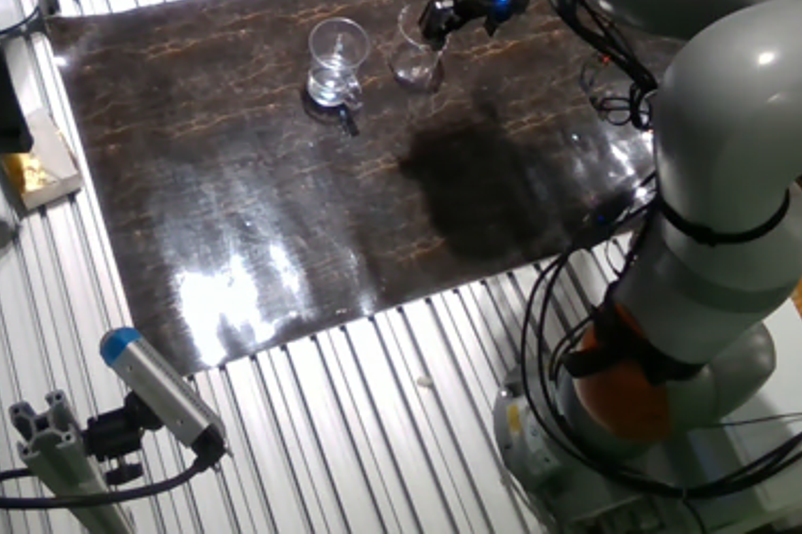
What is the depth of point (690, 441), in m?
0.965
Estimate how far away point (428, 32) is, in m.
1.264
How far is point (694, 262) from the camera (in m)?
0.843
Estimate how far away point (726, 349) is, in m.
0.888
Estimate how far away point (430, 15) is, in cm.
124.9
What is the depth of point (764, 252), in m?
0.797
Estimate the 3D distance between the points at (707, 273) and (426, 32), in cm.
53.6
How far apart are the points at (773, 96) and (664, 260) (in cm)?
23.6
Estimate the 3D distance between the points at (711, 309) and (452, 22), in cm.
53.8
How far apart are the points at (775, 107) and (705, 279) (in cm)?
21.3
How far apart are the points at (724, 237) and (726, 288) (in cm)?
7.1
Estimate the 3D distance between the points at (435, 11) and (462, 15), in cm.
4.5
